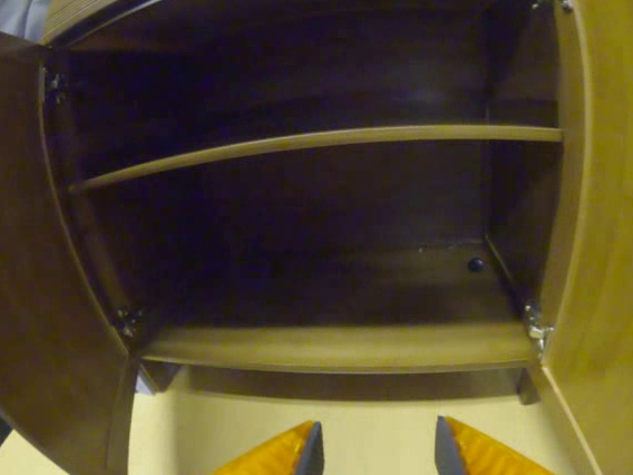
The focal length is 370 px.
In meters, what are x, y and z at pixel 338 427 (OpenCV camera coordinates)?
(0.020, 0.280, 0.404)

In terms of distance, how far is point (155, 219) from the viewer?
515mm

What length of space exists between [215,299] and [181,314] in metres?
0.07

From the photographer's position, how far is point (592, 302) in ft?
0.69

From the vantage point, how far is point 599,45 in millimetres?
151

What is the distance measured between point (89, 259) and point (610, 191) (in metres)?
0.50

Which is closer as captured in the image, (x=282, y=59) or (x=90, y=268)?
(x=90, y=268)

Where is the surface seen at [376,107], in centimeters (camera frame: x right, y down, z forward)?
(8.9, -24.3, 54.2)

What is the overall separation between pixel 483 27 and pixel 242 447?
2.585 ft

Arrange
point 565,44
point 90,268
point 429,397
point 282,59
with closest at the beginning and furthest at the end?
point 565,44 → point 90,268 → point 429,397 → point 282,59

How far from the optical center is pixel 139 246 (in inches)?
18.54

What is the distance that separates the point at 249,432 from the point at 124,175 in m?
0.39

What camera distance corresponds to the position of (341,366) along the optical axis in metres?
0.39

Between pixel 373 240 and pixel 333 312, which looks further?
pixel 373 240

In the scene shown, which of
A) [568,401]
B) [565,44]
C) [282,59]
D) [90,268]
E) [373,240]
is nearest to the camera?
[565,44]

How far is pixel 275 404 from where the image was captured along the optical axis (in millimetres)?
459

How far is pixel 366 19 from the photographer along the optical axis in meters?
0.48

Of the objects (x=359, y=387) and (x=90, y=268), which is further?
(x=359, y=387)

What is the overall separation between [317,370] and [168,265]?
310 millimetres

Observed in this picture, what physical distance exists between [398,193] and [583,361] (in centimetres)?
45.9

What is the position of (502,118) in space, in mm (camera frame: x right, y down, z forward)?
(248, -197, 424)

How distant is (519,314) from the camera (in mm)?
401

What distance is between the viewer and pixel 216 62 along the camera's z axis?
559 mm
